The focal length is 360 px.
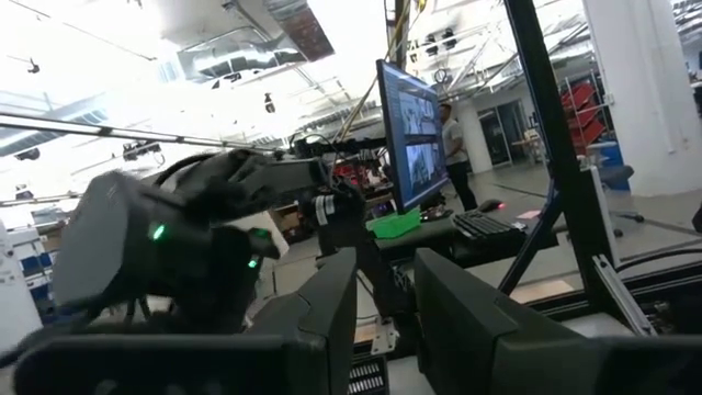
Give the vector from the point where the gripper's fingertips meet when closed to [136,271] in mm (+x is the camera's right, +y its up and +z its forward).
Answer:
(-126, -19, 79)

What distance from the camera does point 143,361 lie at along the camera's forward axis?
35 mm

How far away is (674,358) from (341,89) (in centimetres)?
547.0

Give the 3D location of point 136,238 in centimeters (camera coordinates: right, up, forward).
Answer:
(-11.8, -2.1, 19.1)

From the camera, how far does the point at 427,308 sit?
0.301ft

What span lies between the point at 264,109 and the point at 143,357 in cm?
548.4

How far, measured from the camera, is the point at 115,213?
194 mm

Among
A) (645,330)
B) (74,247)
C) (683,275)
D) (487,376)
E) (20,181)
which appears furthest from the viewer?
(20,181)

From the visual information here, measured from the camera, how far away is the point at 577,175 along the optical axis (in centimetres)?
62.9

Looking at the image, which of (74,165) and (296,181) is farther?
(74,165)

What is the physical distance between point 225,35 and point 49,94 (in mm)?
1804

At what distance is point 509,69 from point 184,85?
440.8 centimetres

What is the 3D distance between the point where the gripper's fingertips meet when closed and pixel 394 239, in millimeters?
991

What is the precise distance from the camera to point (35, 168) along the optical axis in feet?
14.576

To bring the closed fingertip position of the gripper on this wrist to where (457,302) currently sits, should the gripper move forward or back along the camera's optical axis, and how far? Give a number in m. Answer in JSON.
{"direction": "back", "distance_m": 0.037}

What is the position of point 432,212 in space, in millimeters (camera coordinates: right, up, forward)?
(283, -41, 1283)

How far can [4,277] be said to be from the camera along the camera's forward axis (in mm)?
4266

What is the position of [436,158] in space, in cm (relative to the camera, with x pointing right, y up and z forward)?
(31.4, 16.2, 136.2)

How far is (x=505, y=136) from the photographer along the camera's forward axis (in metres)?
5.210

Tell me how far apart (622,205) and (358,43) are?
136.65 inches

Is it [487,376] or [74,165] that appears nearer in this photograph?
[487,376]

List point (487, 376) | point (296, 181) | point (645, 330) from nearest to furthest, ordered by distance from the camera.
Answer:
point (487, 376) → point (296, 181) → point (645, 330)

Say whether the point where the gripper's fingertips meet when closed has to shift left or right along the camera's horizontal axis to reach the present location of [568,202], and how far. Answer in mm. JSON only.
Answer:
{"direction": "right", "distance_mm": 379}

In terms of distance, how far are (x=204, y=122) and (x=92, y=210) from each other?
17.071 feet

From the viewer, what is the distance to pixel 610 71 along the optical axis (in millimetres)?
3654

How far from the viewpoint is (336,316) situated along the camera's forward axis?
0.213 feet

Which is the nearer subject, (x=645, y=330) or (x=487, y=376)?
(x=487, y=376)
